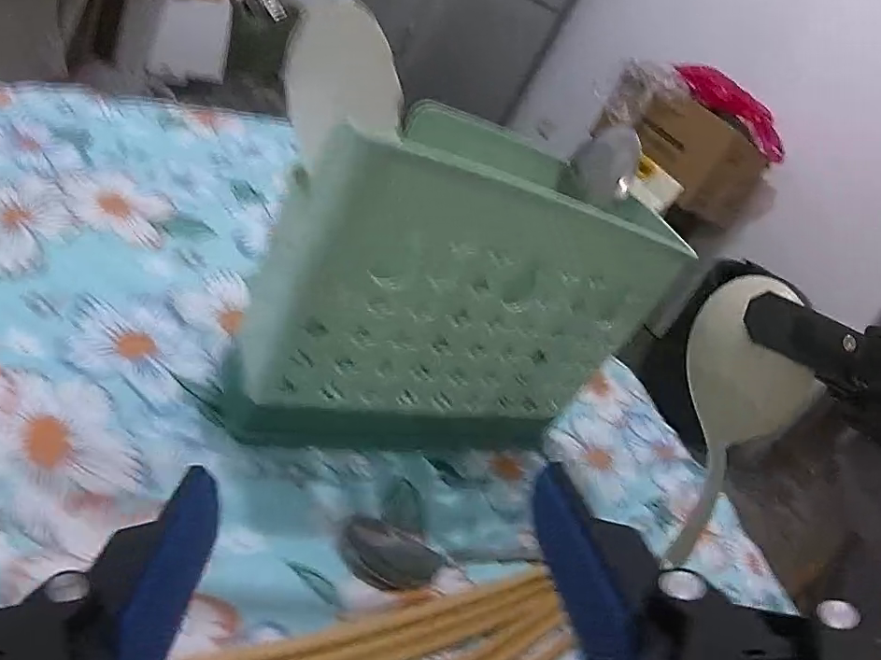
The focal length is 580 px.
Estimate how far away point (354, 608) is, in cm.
19.1
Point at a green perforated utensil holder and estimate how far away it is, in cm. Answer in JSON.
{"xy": [433, 300], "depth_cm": 21.6}
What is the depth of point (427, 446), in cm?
27.8
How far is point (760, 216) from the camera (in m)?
1.489
